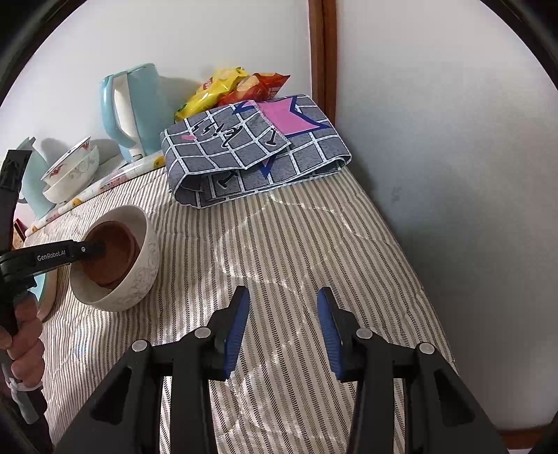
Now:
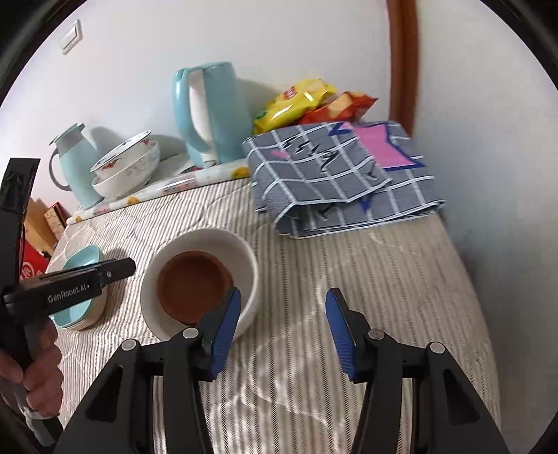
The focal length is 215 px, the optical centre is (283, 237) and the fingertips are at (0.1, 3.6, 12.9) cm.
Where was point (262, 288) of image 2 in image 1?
[168, 256]
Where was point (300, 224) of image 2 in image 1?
[203, 196]
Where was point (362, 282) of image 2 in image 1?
[257, 240]
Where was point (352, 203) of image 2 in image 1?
[251, 169]
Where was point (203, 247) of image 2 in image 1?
[115, 218]
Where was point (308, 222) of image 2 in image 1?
[209, 193]
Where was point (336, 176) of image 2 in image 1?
[237, 148]
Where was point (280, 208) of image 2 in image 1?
[177, 181]
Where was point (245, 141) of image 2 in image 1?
[162, 132]
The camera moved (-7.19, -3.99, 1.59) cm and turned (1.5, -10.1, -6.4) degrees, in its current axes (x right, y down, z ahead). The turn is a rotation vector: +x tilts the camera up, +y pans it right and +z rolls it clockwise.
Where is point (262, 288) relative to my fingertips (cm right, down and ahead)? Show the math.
Same point in image 1: (168, 256)
Lens distortion: too large to triangulate
Depth by eye ≈ 22.9 cm
Right of the camera = (x - centre x) * depth / focal length = (262 - 283) * 22.9 / 215 = -2.2 cm
Down from the camera = (y - centre y) * depth / focal length = (288 - 237) * 22.9 / 215 = 5.4 cm
Offset = (right, down, depth) - fingertips = (-2.2, 5.4, 22.9) - (0.1, 3.6, 12.9) = (-2.3, 1.8, 10.0) cm
Is that point where the fingertips would close? no
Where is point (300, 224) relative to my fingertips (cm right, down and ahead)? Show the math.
Same point in image 1: (203, 196)
Lens distortion: too large to triangulate
Depth by eye ≈ 26.5 cm
Right of the camera = (x - centre x) * depth / focal length = (300 - 283) * 26.5 / 215 = 2.1 cm
Down from the camera = (y - centre y) * depth / focal length = (224 - 237) * 26.5 / 215 = -1.6 cm
Offset = (right, down, depth) - fingertips = (2.1, -1.6, 26.5) - (0.1, 3.6, 12.9) = (2.0, -5.2, 13.6) cm
Is that point where the fingertips would close? no
